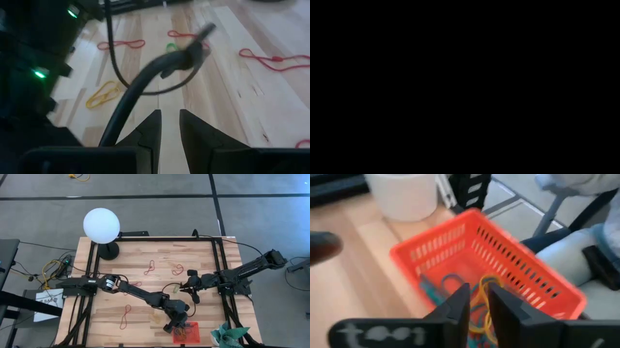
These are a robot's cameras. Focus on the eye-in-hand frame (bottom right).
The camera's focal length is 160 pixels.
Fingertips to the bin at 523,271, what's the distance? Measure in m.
Around 0.08 m
